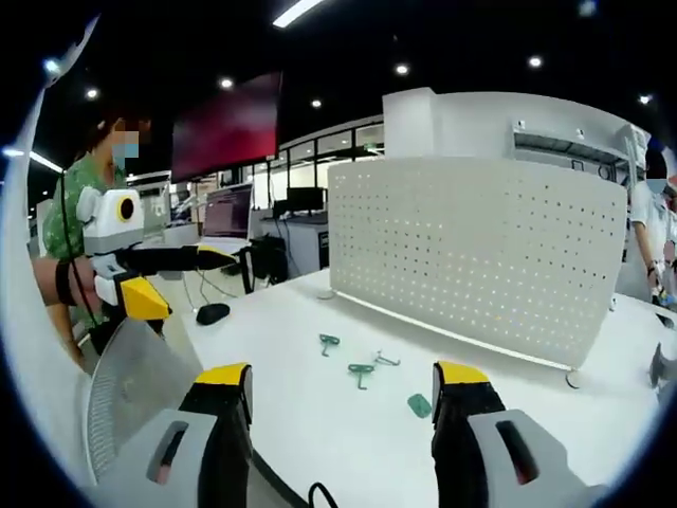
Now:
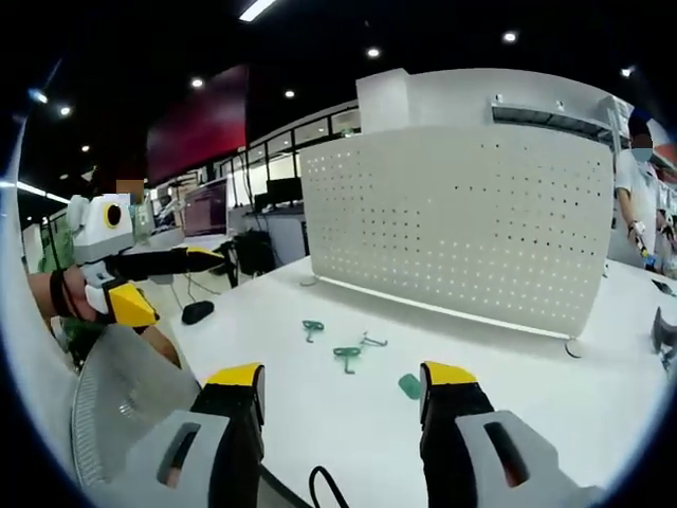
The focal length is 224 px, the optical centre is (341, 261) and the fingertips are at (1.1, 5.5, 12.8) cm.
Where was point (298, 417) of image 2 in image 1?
[310, 428]
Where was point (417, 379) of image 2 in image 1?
[426, 397]
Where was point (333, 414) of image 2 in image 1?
[344, 427]
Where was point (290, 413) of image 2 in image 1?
[302, 423]
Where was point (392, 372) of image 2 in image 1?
[403, 391]
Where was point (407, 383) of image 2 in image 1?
[416, 403]
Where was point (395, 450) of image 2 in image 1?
[400, 465]
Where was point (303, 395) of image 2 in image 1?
[315, 407]
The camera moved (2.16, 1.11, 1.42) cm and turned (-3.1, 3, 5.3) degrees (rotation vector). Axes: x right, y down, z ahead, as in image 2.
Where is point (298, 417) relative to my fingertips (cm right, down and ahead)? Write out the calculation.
In image 1: (310, 428)
Lens distortion: too large to triangulate
Estimated depth ≈ 23.9 cm
Right of the camera ≈ -5.6 cm
Down from the camera ≈ 20.5 cm
From the fingertips = (right, down, depth) - fingertips = (-5.6, 20.5, 23.9) - (1.1, 5.5, 12.8) = (-6.7, 15.0, 11.1) cm
Is that point where the fingertips would close? no
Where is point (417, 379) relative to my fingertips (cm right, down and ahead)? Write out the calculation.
In image 1: (426, 397)
Lens distortion: too large to triangulate
Estimated depth ≈ 27.7 cm
Right of the camera ≈ 10.9 cm
Down from the camera ≈ 16.9 cm
From the fingertips = (right, down, depth) - fingertips = (10.9, 16.9, 27.7) - (1.1, 5.5, 12.8) = (9.8, 11.4, 14.9) cm
Is that point where the fingertips would close? no
